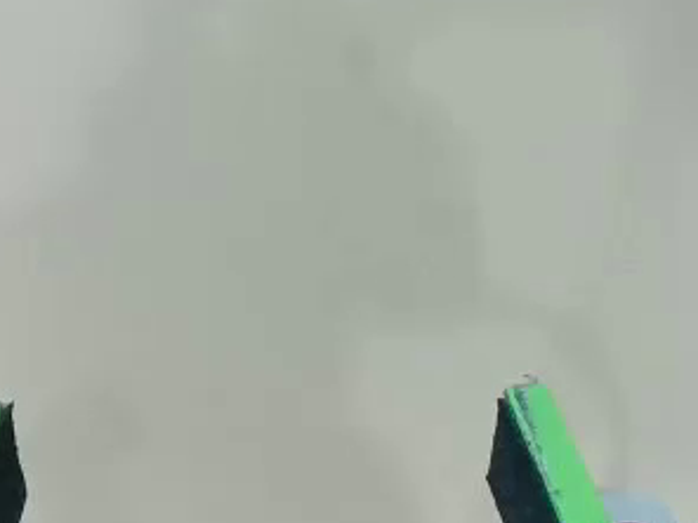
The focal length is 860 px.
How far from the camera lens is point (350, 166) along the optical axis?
25.4 centimetres

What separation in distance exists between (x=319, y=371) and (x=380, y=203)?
5.3 centimetres

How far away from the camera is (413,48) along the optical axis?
25.5cm

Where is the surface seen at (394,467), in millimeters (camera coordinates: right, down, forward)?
(14, 62, 252)

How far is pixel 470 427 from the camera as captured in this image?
0.253m

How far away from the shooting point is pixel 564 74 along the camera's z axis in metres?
0.255

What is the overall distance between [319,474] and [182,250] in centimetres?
7.9

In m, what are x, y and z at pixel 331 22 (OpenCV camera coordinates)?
(-0.005, -0.073, 0.255)

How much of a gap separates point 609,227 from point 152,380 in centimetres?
14.6

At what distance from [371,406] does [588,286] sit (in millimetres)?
74

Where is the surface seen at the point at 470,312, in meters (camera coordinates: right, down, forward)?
(0.036, 0.015, 0.253)

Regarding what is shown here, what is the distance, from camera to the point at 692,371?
0.831 feet

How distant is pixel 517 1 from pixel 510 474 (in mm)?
171

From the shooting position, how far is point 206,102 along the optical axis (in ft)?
0.835

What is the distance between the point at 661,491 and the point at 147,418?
161 mm

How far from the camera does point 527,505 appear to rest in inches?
4.84

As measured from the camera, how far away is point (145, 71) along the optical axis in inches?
10.03

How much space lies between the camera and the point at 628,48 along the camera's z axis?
255 mm
